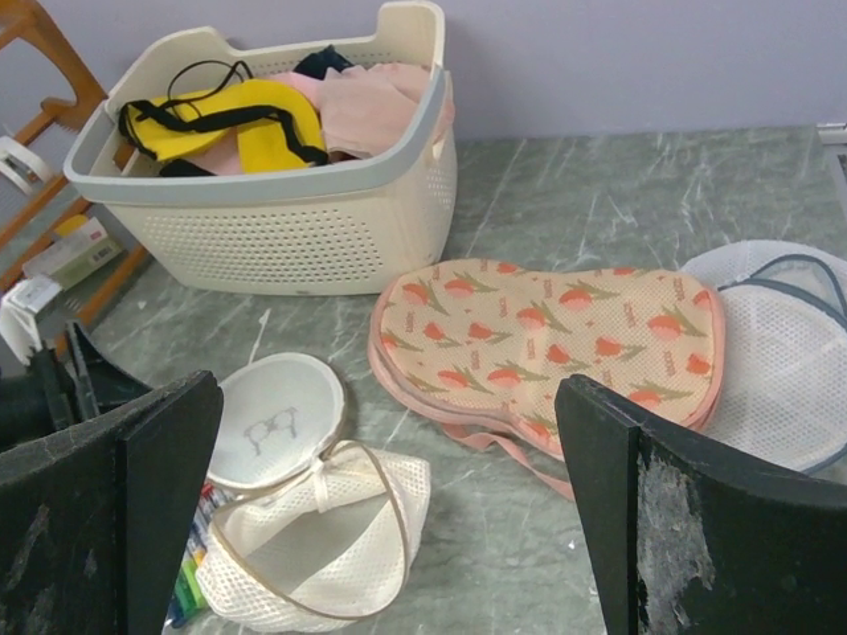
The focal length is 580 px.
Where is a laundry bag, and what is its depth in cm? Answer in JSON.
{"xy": [490, 327], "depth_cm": 56.2}
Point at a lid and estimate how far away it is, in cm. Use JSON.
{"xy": [283, 393], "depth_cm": 59.2}
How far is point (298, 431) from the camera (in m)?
0.550
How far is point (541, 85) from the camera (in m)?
0.681
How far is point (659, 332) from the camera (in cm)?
49.7
